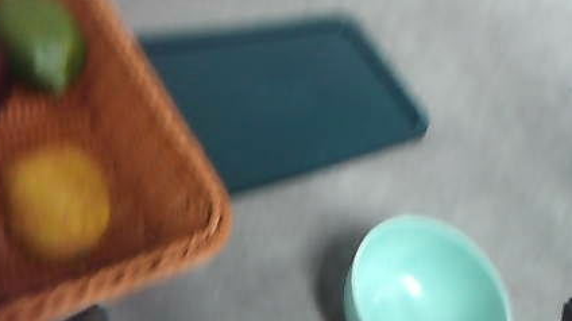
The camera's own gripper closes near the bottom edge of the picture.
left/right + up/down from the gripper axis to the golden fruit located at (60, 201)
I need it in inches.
Left by 6.1 inches / down by 2.5 inches
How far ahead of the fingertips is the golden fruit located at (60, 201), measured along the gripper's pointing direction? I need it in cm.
20.6 centimetres
